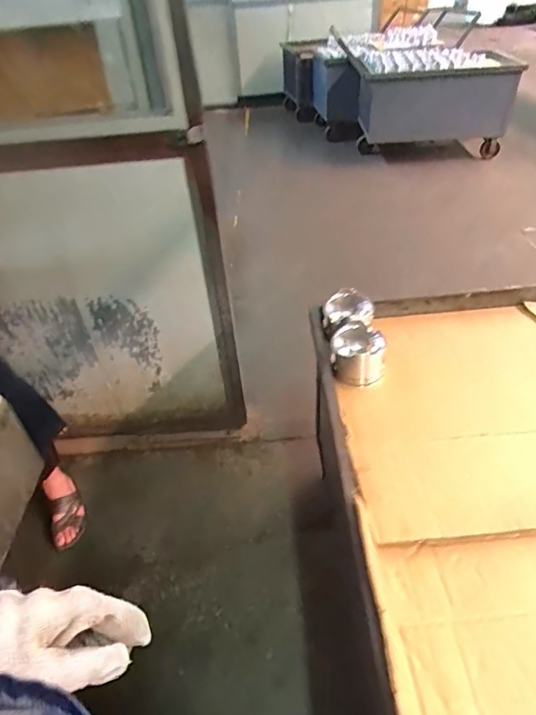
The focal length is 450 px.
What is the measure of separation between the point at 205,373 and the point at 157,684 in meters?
0.867

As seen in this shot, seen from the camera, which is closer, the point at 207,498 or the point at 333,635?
the point at 333,635

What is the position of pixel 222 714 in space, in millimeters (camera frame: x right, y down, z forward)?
(-106, 829, 1051)

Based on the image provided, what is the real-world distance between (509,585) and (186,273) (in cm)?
105.8

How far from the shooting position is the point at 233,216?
2814 mm

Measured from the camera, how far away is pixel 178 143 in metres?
1.025

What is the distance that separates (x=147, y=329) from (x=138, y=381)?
0.235 meters

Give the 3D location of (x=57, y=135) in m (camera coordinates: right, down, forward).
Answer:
(-0.489, -0.515, 1.049)

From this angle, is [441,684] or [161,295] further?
[161,295]

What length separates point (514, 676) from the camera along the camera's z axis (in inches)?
22.32

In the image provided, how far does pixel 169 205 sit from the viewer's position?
1.214 metres

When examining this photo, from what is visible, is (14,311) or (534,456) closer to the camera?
(534,456)

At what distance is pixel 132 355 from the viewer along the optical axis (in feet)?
4.828

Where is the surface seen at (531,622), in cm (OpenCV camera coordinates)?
(35.2, 35.4, 60.4)

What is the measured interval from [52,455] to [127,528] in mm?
331

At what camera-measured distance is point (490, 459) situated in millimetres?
799

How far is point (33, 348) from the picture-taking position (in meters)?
1.431

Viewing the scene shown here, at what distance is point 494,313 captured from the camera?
1.059 m

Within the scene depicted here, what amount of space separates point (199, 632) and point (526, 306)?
1167 mm

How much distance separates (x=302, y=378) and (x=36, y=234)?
0.987 m

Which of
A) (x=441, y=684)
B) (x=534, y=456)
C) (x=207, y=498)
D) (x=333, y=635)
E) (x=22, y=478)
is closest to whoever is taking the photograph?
(x=441, y=684)

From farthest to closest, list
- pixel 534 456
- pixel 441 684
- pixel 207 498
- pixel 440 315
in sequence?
pixel 207 498 → pixel 440 315 → pixel 534 456 → pixel 441 684

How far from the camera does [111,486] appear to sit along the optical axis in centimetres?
157.5
